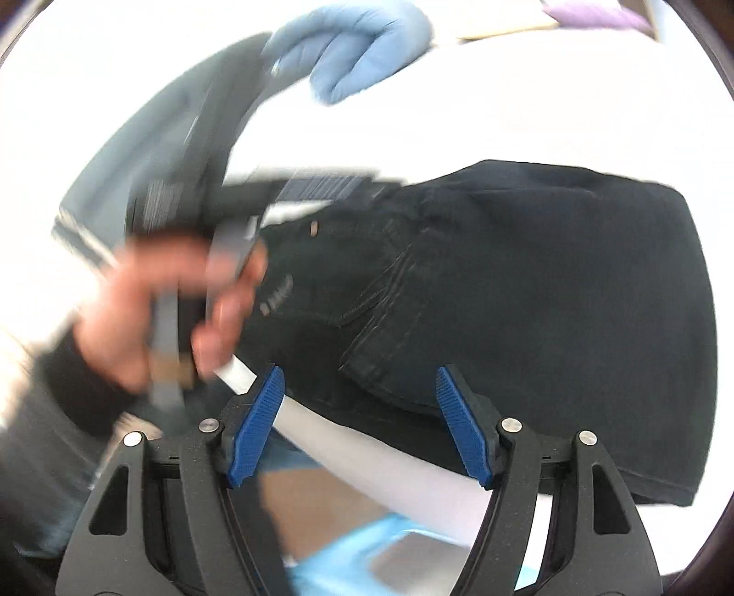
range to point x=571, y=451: 6 centimeters
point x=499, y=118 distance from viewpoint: 27 centimeters
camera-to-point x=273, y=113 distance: 103 centimeters
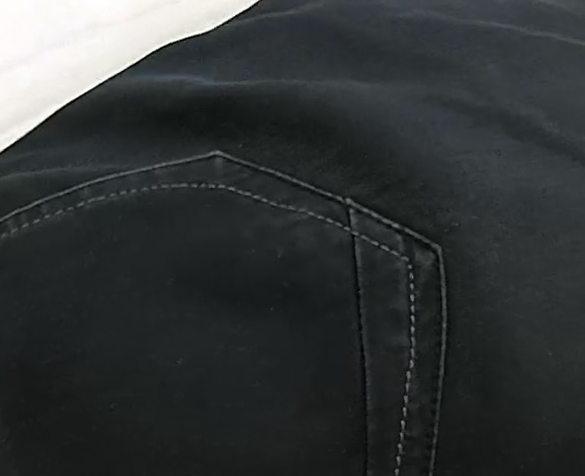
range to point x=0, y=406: 11 centimeters
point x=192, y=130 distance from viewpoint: 15 centimeters
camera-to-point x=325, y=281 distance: 13 centimeters
